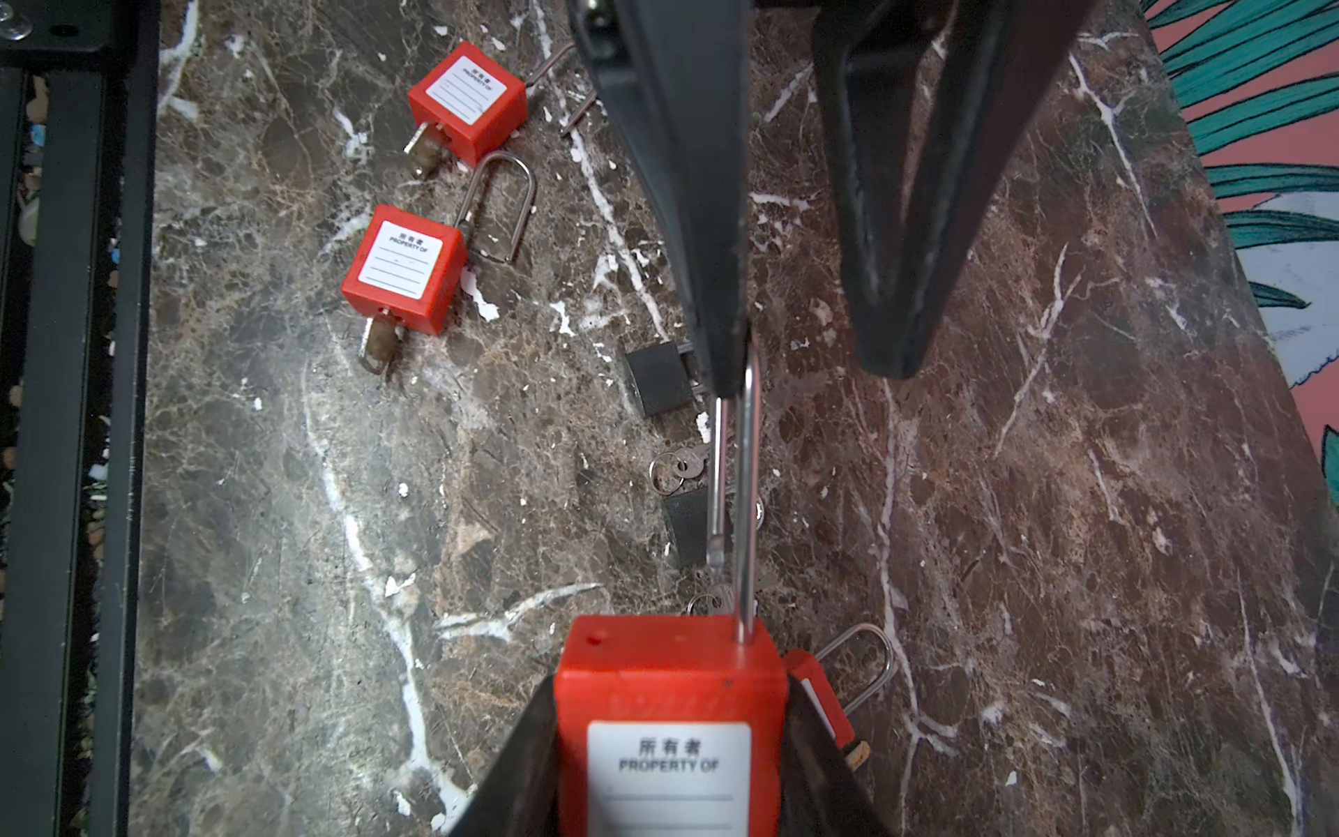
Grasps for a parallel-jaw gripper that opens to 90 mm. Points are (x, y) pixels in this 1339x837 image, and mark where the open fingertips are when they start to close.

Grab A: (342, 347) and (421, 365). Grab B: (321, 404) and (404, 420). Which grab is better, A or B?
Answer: A

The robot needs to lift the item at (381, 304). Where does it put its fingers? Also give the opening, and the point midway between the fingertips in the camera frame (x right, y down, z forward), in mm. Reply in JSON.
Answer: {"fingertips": [[337, 281], [468, 322]], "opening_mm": 61, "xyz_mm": [-125, -57, 227]}

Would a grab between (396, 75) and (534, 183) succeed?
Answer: Yes

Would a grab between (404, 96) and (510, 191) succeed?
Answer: Yes

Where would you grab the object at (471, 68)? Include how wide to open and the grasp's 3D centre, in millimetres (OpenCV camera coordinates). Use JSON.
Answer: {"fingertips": [[403, 101], [511, 182]], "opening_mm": 67, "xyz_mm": [-109, -142, 249]}

